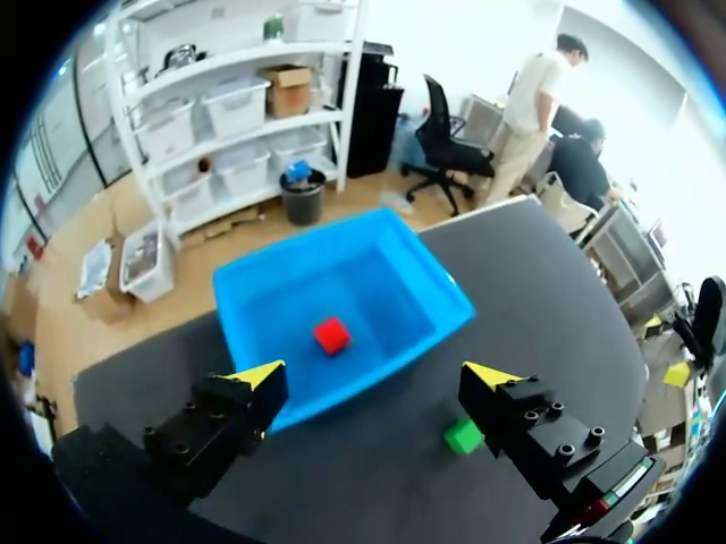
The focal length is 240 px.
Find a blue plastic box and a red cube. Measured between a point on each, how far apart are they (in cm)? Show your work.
Blue plastic box: at (269, 298), depth ≈ 27.4 cm
Red cube: at (332, 336), depth ≈ 23.7 cm
Gap across the image ≈ 9.3 cm
Depth gap = 27.4 - 23.7 = 3.7 cm
Total distance = sqrt(gap across the image^2 + depth gap^2) = sqrt(9.3^2 + 3.7^2) = 10.0 cm
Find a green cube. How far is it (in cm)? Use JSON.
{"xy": [463, 435], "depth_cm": 19.9}
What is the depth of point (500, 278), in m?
0.365
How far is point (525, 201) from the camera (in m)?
0.533
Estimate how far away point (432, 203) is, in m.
1.608
